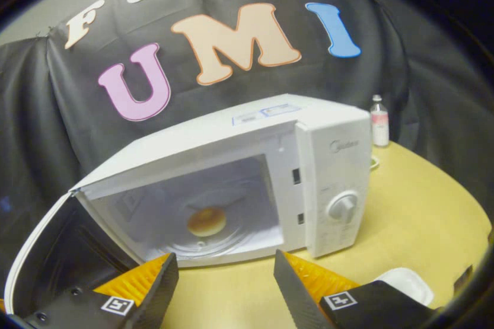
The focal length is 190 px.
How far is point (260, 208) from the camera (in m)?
0.389
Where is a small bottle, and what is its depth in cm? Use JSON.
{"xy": [381, 140], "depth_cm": 43.7}
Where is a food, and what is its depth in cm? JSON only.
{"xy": [207, 222], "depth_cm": 38.3}
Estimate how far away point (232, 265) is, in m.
0.324
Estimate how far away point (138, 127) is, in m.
0.623
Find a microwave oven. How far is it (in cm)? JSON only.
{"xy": [236, 186], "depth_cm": 48.7}
